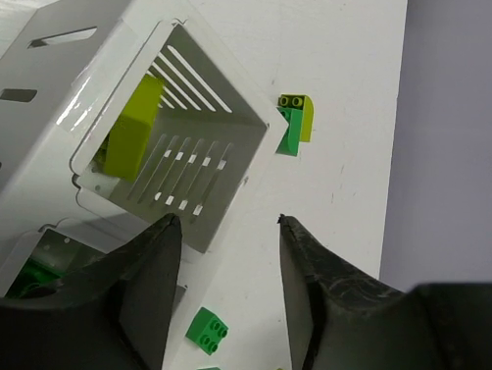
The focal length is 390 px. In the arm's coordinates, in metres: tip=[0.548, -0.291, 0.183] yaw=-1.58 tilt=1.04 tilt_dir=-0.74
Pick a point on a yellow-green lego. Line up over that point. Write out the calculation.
Yellow-green lego: at (129, 132)
Where the gripper would land: (54, 175)
Gap right in the image: about 0.017 m
Gap up in the image: about 0.030 m
Image right, in the arm's axes = (cos(yaw), sin(yaw)) = (cos(-1.58), sin(-1.58)) = (-0.009, -1.000)
Image up, in the arm's axes = (-sin(yaw), cos(yaw)) = (1.000, -0.009)
Move = gap right * image right + gap up * image up = 0.017 * (-0.009, -1.000) + 0.030 * (1.000, -0.009) = (0.030, -0.017) m
Target = tip + move = (0.548, -0.291) + (0.030, -0.017) = (0.578, -0.308) m
Length of the move = sqrt(0.030^2 + (-0.017)^2) = 0.034 m
Lined up before moving (within 0.02 m)? 0.034 >= 0.02, so no
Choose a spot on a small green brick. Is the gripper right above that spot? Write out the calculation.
Small green brick: at (206, 331)
Where the gripper would land: (54, 175)
Gap right in the image: about 0.120 m
Gap up in the image: about -0.163 m
Image right, in the arm's axes = (cos(yaw), sin(yaw)) = (cos(-1.58), sin(-1.58)) = (-0.009, -1.000)
Image up, in the arm's axes = (-sin(yaw), cos(yaw)) = (1.000, -0.009)
Move = gap right * image right + gap up * image up = 0.120 * (-0.009, -1.000) + (-0.163) * (1.000, -0.009) = (-0.164, -0.119) m
Target = tip + move = (0.548, -0.291) + (-0.164, -0.119) = (0.384, -0.410) m
Length of the move = sqrt((-0.164)^2 + (-0.119)^2) = 0.203 m
Lined up (within 0.02 m)? 0.203 >= 0.02, so no
